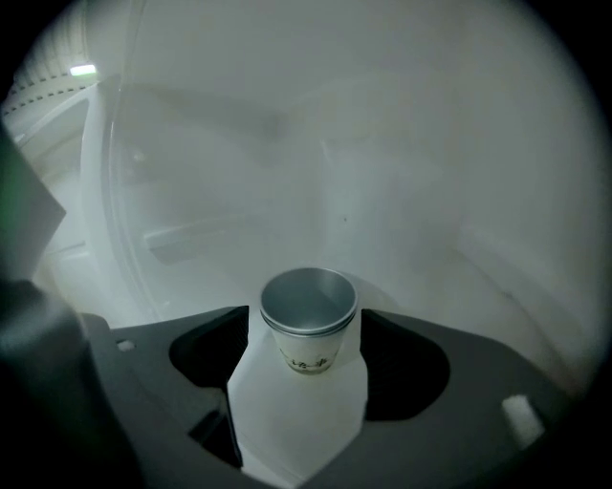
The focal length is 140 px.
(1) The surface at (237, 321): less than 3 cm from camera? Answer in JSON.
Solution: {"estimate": false}
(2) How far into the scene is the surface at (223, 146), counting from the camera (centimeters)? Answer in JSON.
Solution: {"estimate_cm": 25.2}
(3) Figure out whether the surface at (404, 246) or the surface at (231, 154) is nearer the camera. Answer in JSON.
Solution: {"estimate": "surface at (404, 246)"}
